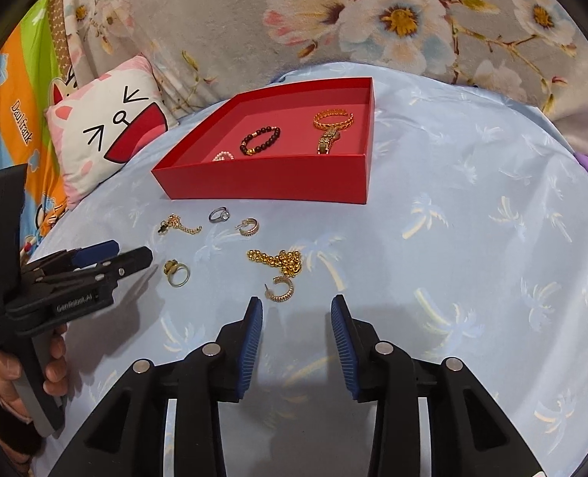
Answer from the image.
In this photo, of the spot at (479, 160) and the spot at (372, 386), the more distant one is the spot at (479, 160).
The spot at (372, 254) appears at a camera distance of 159mm.
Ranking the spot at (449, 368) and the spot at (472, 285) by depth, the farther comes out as the spot at (472, 285).
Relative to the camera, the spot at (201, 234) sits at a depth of 212mm.
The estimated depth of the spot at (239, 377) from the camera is 67mm.
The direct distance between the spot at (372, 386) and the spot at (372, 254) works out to 108mm.
